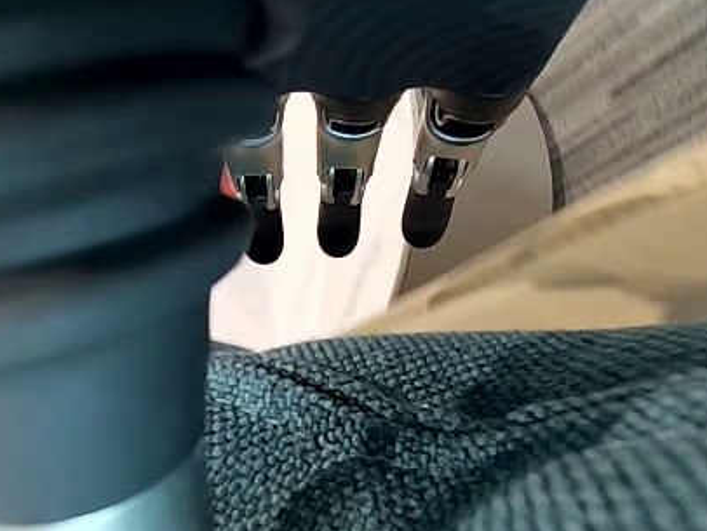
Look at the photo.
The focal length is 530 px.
Question: need distance the point at <547, 509> to the point at <208, 215>
(Unit: cm)
Answer: About 5.8 cm.

Question: Work out how far the point at <544, 465> is from the camera's viewpoint. (Unit: cm)
Answer: It's 7.9 cm away.

Question: Depth of the point at <340, 347> minus depth of the point at <249, 215>? (Unit: cm)
Answer: Depth difference is 4.5 cm.

Question: Please report the distance between the lens and the point at <215, 274>. (Unit: cm)
Answer: That's 6.1 cm.

Question: the depth at the point at <40, 70>? (Unit: cm)
Answer: The camera is 4.3 cm from the point at <40, 70>.

Question: I want to know how far the point at <208, 215> is from the camera. (Unit: cm)
Answer: It's roughly 6.0 cm from the lens.

Question: Report the depth value at the point at <547, 509>. (Unit: cm)
Answer: Estimated at 7.1 cm.

